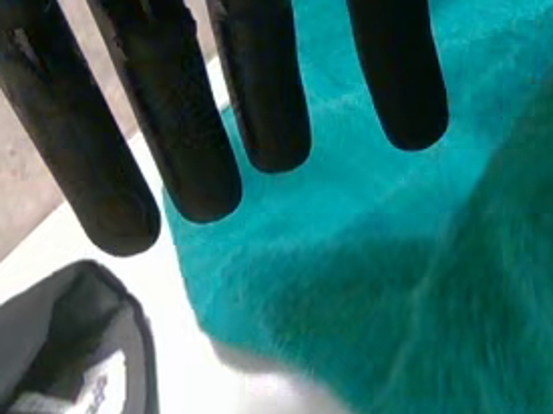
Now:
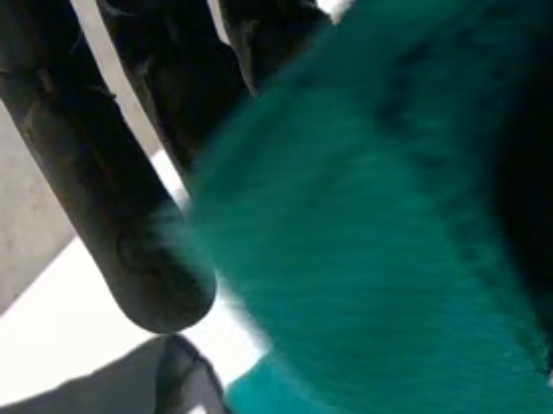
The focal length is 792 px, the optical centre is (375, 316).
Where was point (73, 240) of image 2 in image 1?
[57, 208]
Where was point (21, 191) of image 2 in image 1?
[0, 154]
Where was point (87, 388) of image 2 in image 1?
out of view
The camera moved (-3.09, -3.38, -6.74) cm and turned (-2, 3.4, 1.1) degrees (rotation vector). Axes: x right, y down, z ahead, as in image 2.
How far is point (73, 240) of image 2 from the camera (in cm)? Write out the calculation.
Same point in image 1: (57, 208)
Lens distortion: small
With the camera's turn undone = (57, 208) rotated by (2, -3.4, -1.1) degrees = (-3, 183)
Parallax in x = -3 − 73 = -76 px
Pixels from centre = -3 − 375 = -378 px
Depth = (focal length × move right − pixels from centre × move ahead) / parallax = (792 × (-3.09) − (-378) × (-6.74)) / (-76) = (-2447.28 − 2547.72) / (-76) = -4995 / (-76) = 65.7 cm
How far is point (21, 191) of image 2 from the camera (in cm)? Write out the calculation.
Same point in image 1: (0, 154)
Lens distortion: small
With the camera's turn undone = (0, 154) rotated by (2, -3.4, -1.1) degrees = (-66, 127)
Parallax in x = -66 − 21 = -87 px
Pixels from centre = -66 − 375 = -441 px
Depth = (focal length × move right − pixels from centre × move ahead) / parallax = (792 × (-3.09) − (-441) × (-6.74)) / (-87) = (-2447.28 − 2972.34) / (-87) = -5419.62 / (-87) = 62.3 cm
